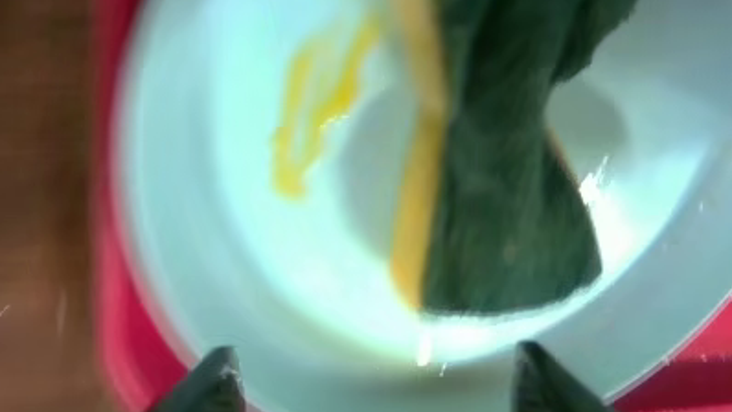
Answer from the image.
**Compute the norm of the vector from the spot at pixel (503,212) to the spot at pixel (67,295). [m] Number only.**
0.113

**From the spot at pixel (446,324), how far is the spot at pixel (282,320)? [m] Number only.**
0.053

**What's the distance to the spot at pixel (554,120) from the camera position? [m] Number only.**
0.170

